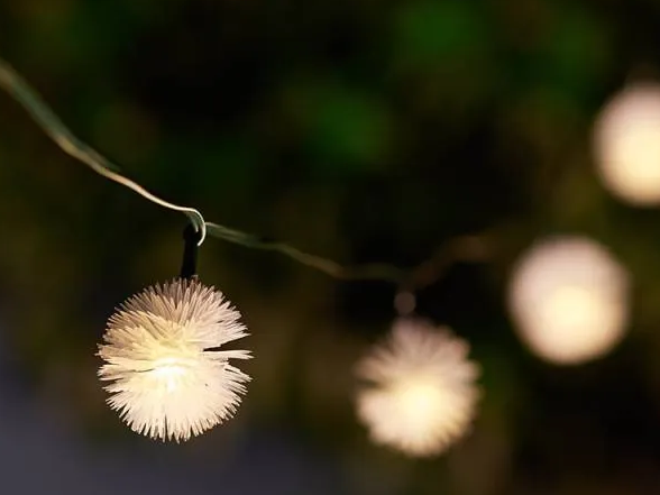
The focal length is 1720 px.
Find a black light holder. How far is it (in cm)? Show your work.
Location: (190, 251)
Endpoints: (188, 277), (192, 223)
Apparent span = √((192 - 188)² + (277 - 223)²) = 54 px
Actual span ≈ 1.6 cm
Depth = focal length × actual span / apparent span = 1720 × 1.6 / 54 = 51.0 cm
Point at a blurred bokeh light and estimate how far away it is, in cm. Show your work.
Location: (569, 300)
Endpoints: (550, 239), (588, 359)
Apparent span = √((588 - 550)² + (359 - 239)²) = 126 px
Actual span ≈ 5.3 cm
Depth = focal length × actual span / apparent span = 1720 × 5.3 / 126 = 72.3 cm
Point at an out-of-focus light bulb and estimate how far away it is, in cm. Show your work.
Location: (418, 388)
Endpoints: (411, 455), (424, 321)
Apparent span = √((424 - 411)² + (455 - 321)²) = 135 px
Actual span ≈ 5.0 cm
Depth = focal length × actual span / apparent span = 1720 × 5.0 / 135 = 63.7 cm
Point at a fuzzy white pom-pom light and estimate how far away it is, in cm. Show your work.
Location: (174, 359)
Endpoints: (162, 438), (186, 278)
Apparent span = √((186 - 162)² + (438 - 278)²) = 162 px
Actual span ≈ 4.8 cm
Depth = focal length × actual span / apparent span = 1720 × 4.8 / 162 = 51.0 cm
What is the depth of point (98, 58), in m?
0.888
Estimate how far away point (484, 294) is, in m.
0.953
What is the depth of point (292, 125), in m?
0.894
